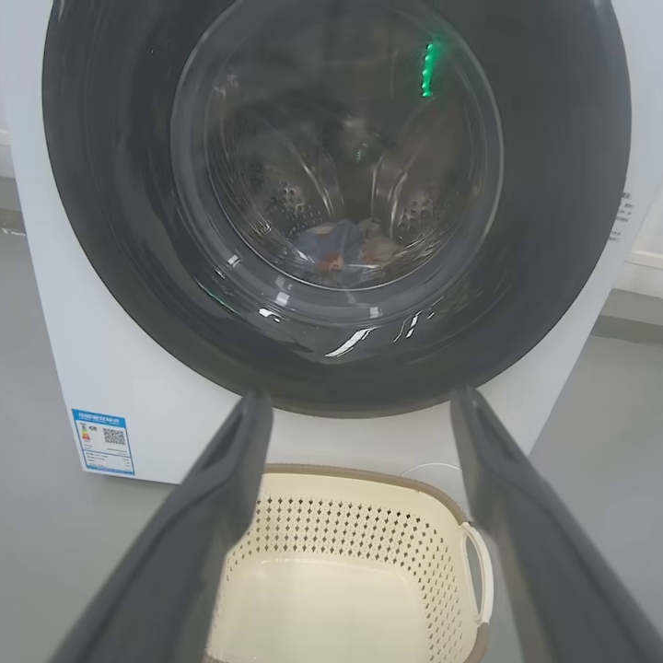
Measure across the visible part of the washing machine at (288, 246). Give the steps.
Actual size: about 57.2 cm
Endpoints: (29, 246), (629, 246)
Apparent size = 629 - 29 = 600 px
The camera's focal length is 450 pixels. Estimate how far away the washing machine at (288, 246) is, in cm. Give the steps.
Depth = focal length * actual size / apparent size = 450 * 57.2 / 600 = 42.9 cm
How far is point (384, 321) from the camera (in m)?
0.460
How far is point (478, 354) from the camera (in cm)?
42.7
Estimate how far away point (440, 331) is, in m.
0.431
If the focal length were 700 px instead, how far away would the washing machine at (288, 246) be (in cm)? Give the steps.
Depth = focal length * actual size / apparent size = 700 * 57.2 / 600 = 66.7 cm
